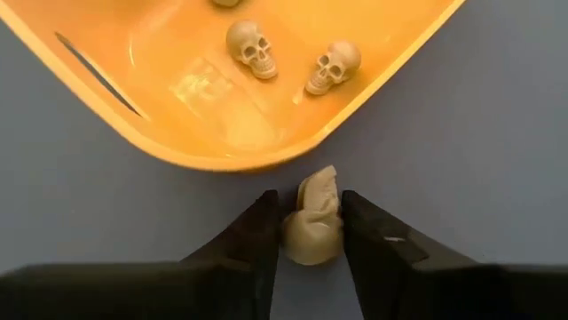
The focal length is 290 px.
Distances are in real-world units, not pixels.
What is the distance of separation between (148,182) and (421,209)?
10.1 cm

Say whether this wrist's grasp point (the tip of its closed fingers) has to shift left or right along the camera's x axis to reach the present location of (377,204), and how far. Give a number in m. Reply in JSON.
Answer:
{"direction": "right", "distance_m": 0.025}

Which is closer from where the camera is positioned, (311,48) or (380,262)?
(380,262)

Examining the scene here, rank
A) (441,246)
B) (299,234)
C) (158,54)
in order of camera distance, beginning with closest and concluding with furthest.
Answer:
(441,246) < (299,234) < (158,54)

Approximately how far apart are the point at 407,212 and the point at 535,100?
7.3 centimetres

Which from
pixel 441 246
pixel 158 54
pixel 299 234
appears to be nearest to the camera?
pixel 441 246

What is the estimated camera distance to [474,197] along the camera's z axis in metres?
0.11

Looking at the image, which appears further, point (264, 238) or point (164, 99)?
point (164, 99)

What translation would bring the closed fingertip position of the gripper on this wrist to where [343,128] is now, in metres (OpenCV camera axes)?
(0.013, -0.030, 0.002)

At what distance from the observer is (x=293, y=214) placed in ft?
0.30

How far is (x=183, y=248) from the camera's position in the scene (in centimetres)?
10.1

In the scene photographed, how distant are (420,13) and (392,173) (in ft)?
0.21

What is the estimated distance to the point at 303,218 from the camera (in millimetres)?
90

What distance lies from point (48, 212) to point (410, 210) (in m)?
0.13

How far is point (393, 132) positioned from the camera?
11.2cm

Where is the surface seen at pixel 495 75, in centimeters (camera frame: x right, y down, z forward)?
(8.8, -3.5, 11.9)

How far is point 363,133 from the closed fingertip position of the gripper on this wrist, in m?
0.04

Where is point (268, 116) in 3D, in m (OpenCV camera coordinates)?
(-0.005, -0.016, 0.109)

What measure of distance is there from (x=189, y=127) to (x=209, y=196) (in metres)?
0.03

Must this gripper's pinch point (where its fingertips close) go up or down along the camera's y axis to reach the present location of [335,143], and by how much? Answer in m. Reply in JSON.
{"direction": "up", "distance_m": 0.024}

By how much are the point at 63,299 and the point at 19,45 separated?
126 millimetres

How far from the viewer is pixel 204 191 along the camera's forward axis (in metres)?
0.10

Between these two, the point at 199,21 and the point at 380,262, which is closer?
the point at 380,262

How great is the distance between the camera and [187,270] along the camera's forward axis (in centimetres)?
3.5

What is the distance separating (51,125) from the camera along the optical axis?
108 mm

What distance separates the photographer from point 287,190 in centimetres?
10.6

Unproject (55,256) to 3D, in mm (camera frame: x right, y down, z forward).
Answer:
(-79, 34, 99)
